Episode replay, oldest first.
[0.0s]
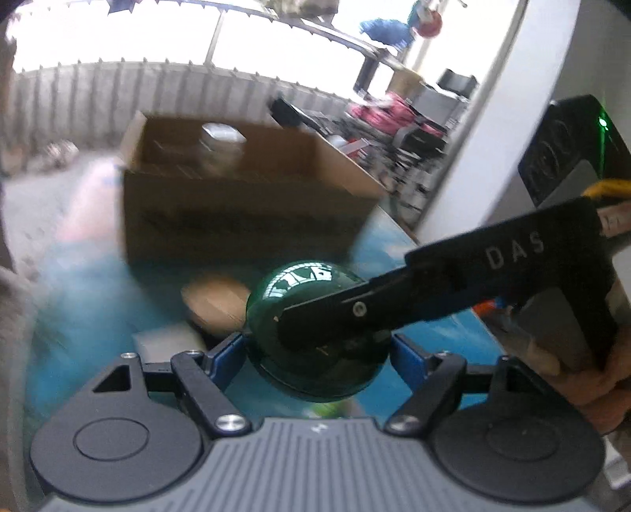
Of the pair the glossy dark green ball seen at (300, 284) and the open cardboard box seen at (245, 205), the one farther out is the open cardboard box.
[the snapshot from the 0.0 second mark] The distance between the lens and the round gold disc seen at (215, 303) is 23.3 cm.
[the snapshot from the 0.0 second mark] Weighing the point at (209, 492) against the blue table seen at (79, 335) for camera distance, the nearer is the point at (209, 492).
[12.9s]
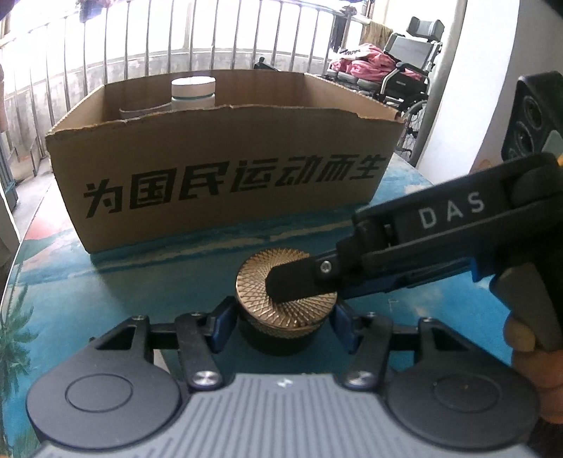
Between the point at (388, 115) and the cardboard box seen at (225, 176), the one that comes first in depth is the cardboard box seen at (225, 176).
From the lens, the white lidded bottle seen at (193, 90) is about 24.7 cm away.
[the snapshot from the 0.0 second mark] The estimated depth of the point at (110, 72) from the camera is 116.9 cm.
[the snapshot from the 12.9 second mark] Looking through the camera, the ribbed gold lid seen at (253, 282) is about 13.3 cm away.
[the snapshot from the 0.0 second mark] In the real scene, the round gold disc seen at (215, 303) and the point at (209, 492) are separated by 20.6 cm, point to point.
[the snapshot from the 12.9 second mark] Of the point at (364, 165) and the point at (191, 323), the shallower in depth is the point at (191, 323).
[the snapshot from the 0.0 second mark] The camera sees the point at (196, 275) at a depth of 30.6 cm.
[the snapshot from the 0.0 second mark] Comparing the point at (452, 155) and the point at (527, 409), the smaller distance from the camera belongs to the point at (527, 409).
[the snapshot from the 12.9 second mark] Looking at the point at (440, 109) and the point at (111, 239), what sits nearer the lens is the point at (111, 239).
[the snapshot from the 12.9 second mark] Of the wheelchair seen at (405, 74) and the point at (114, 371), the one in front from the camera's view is the point at (114, 371).
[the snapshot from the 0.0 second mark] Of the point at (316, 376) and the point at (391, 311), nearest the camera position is the point at (391, 311).
